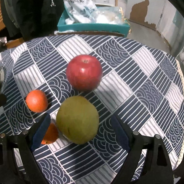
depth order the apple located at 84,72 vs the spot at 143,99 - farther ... The spot at 143,99.
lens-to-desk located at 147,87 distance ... 192mm.
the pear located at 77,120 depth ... 108mm.
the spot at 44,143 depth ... 115mm.
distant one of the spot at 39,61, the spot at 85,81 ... The spot at 39,61.
